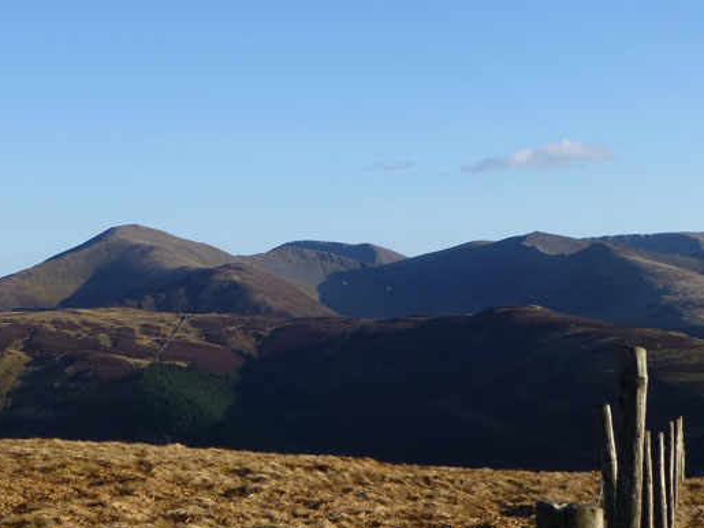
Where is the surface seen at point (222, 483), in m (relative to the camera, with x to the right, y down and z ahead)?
(-4.42, 7.48, 27.79)

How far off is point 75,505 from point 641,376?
17.0 meters

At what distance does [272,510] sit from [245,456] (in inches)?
410

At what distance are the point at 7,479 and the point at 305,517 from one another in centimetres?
1059

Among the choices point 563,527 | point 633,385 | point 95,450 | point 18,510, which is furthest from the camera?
point 95,450

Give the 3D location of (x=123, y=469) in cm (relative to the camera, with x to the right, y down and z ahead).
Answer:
(-819, 740, 2912)

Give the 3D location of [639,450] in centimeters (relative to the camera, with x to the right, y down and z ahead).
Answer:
(444, 291, 1303)

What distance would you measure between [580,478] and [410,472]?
23.4 feet

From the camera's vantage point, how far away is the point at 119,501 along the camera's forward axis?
78.9ft

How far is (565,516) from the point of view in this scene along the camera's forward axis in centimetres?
594

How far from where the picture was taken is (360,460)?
35166mm

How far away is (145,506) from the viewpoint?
2369 cm

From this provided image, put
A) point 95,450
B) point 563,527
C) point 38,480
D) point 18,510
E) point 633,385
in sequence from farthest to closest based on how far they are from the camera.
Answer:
point 95,450
point 38,480
point 18,510
point 633,385
point 563,527

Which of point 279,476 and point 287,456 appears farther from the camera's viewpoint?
point 287,456

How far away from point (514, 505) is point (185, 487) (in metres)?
10.7

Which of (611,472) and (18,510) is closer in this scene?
(611,472)

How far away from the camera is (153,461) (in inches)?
1211

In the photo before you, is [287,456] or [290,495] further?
[287,456]

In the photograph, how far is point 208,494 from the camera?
2624cm

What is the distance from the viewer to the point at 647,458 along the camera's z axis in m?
17.1

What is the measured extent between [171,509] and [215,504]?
1478 millimetres

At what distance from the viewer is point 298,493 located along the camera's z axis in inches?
1060

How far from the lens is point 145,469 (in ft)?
96.0
